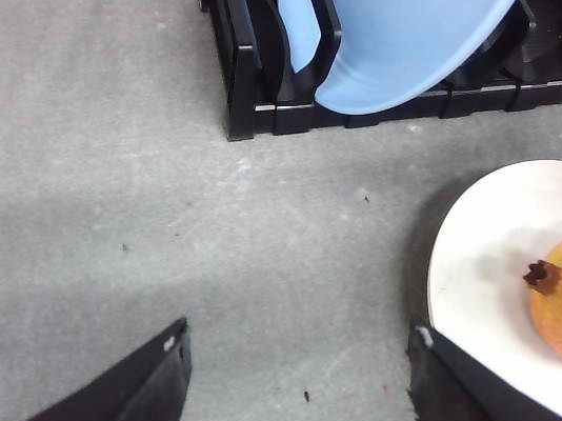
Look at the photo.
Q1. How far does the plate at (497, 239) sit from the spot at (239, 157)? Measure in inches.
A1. Approx. 6.7 inches

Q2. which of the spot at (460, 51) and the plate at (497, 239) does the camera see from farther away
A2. The plate at (497, 239)

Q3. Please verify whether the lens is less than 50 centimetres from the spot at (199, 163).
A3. Yes

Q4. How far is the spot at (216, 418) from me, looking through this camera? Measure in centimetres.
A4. Approx. 23.6 centimetres

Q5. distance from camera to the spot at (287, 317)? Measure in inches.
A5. Approx. 10.3 inches

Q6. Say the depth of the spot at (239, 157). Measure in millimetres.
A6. Approx. 300 millimetres

